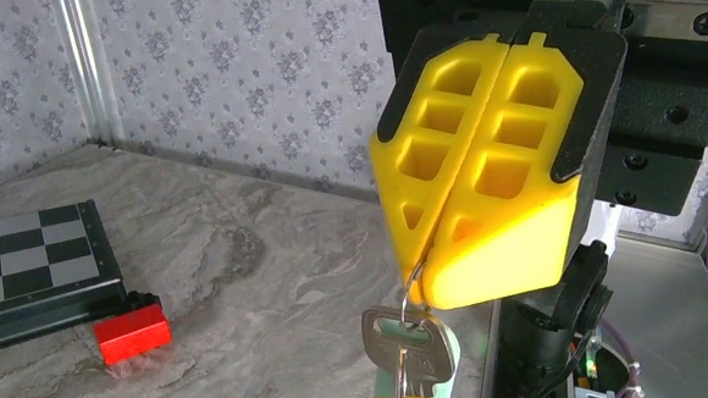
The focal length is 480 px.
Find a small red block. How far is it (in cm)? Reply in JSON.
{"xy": [128, 335], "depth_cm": 43.9}
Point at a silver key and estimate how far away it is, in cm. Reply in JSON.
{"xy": [429, 365], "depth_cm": 10.6}
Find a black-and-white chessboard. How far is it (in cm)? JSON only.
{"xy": [55, 270], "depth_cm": 48.3}
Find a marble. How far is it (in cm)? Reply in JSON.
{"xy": [264, 270], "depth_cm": 57.9}
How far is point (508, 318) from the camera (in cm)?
47.2
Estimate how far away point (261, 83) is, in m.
0.764
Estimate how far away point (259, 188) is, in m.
0.742
